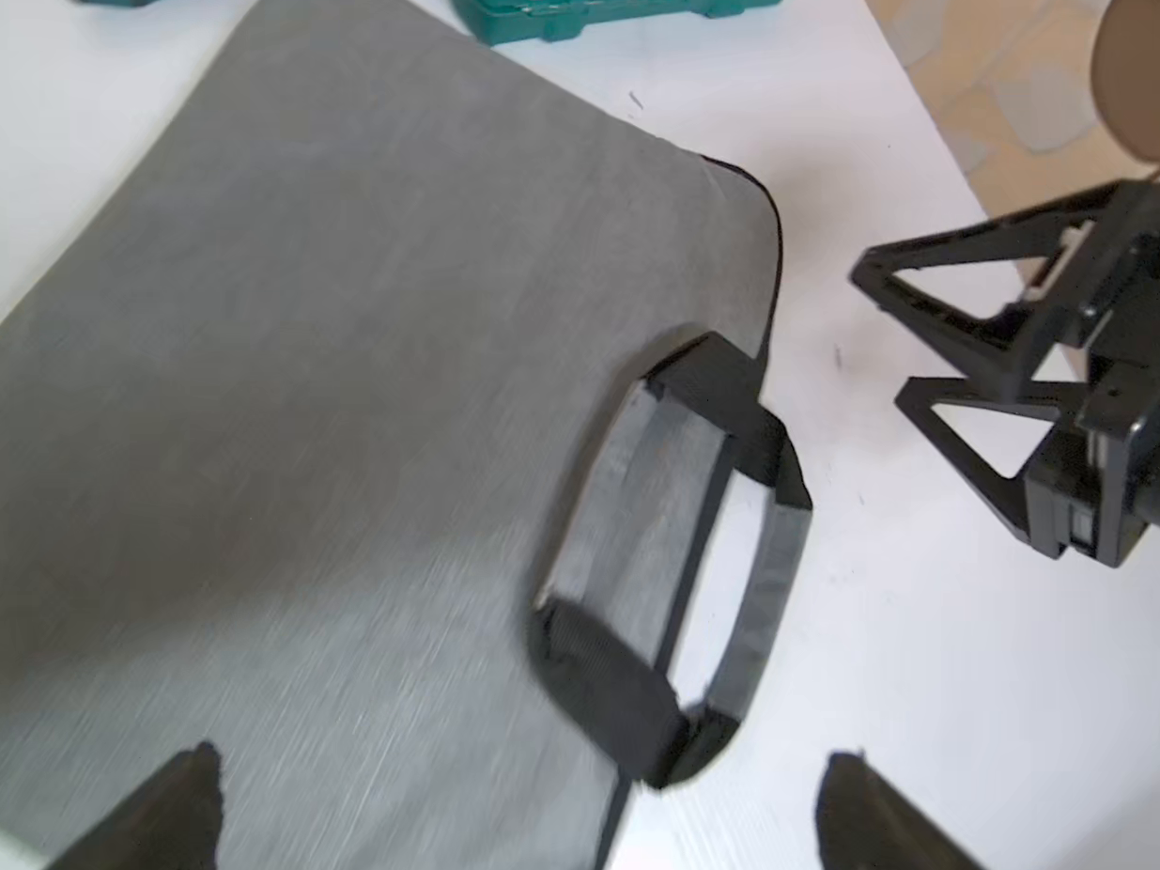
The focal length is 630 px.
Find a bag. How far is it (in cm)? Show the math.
Position in the image: (366, 388)
Edges: (9, 316), (738, 719)
Apparent span = sqrt((738 - 9)^2 + (719 - 316)^2) = 833 px
Real span ≈ 34.6 cm
Depth = focal length * real span / apparent span = 630 * 34.6 / 833 = 26.2 cm
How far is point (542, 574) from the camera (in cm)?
26.6
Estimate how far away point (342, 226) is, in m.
0.289
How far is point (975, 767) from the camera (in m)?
0.320
